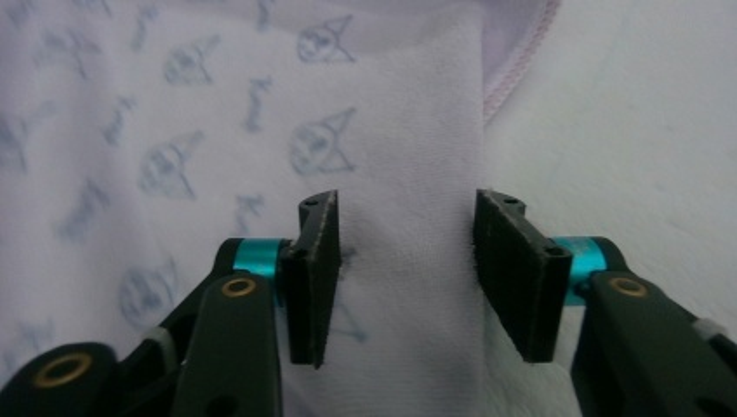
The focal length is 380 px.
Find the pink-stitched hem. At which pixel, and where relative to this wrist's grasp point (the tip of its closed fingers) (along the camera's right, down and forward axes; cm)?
(511, 65), offset (3.9, -5.4, 1.2)

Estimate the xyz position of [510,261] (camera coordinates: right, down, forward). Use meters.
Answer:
(0.029, 0.011, 0.077)

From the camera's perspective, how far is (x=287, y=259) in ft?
0.232

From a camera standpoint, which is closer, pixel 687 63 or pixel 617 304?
pixel 617 304

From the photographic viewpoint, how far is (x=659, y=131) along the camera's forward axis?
11.6 cm

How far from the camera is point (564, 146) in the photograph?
11.9 cm

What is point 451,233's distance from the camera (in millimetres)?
95

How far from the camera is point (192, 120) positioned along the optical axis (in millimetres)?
140

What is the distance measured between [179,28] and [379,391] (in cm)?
16.7

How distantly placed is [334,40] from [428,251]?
93 mm

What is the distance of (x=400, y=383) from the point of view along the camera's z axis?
0.279 feet

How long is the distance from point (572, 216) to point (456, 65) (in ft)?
0.188

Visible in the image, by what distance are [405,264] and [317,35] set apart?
10.1 centimetres

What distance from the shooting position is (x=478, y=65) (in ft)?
0.382

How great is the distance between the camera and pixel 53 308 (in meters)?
0.105

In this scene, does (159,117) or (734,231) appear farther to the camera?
(159,117)

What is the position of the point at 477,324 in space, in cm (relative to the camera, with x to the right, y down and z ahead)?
(2.5, 2.7, 8.7)

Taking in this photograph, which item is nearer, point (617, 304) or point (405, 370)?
point (617, 304)
